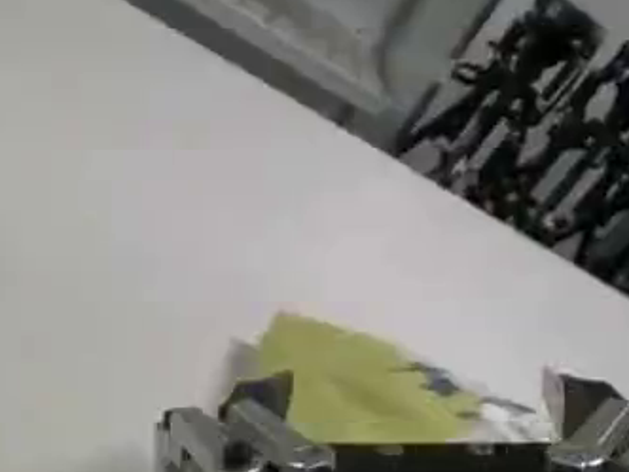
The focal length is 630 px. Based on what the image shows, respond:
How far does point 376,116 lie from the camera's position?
113.1cm

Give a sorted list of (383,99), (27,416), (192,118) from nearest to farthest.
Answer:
1. (27,416)
2. (192,118)
3. (383,99)

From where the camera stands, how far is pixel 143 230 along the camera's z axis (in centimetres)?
34.5

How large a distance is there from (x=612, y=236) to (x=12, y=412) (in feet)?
5.126

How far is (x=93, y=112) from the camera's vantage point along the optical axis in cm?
41.3

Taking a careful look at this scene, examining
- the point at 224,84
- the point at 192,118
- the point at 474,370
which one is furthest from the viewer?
the point at 224,84

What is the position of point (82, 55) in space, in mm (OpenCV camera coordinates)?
(-164, -129, 467)

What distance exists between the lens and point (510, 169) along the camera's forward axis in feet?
3.856

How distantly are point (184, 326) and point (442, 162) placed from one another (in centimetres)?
108.5

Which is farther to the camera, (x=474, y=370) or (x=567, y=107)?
(x=567, y=107)

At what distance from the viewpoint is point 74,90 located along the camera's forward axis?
423 millimetres

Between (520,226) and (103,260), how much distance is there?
3.886 ft

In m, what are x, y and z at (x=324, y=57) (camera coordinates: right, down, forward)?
(0.022, -0.316, 1.113)

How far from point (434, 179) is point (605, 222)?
1.815 ft

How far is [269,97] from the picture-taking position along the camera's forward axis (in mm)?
611

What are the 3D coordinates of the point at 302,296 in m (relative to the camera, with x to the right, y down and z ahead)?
(-0.006, 0.036, 0.376)

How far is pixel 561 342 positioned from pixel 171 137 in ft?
1.213

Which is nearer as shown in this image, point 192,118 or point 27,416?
point 27,416

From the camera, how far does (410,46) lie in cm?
118.2

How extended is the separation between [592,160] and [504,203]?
23.5 cm

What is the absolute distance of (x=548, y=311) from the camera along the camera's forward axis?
0.580 m

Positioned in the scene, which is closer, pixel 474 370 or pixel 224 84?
pixel 474 370

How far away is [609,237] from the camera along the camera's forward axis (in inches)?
60.15
